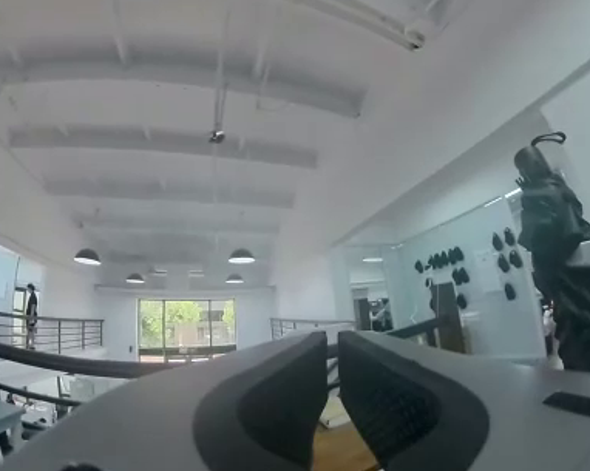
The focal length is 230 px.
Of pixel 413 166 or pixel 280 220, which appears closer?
pixel 413 166

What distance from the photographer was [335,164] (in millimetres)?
3219

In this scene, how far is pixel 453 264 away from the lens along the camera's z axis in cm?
320.6

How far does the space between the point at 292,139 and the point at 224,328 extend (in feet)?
19.188

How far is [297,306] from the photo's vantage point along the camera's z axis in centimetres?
531.4

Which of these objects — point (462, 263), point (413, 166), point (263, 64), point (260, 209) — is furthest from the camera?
point (260, 209)

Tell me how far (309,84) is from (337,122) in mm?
792

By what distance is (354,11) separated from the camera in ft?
4.270

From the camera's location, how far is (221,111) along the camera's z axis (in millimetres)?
2255

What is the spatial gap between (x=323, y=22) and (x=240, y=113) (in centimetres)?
152.5

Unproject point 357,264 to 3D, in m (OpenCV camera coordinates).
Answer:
(1.261, 0.610, 4.613)

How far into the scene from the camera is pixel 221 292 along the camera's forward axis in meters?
6.722

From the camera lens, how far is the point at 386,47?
1762 mm

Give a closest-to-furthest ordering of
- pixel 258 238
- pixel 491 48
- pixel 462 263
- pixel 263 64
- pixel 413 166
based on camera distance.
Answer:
pixel 491 48 < pixel 413 166 < pixel 263 64 < pixel 462 263 < pixel 258 238

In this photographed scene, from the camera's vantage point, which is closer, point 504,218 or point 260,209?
point 504,218

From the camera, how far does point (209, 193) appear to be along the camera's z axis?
179.98 inches

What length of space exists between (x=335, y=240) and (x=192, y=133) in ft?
8.472

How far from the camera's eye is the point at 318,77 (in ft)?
7.309

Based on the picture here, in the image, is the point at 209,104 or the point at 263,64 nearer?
the point at 263,64

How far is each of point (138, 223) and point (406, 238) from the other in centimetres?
598.7

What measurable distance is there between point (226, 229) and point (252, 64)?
4151 millimetres

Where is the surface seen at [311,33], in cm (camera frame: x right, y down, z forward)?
(9.5, -183.5, 168.6)

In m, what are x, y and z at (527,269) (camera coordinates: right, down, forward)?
(2.900, 0.494, 2.102)
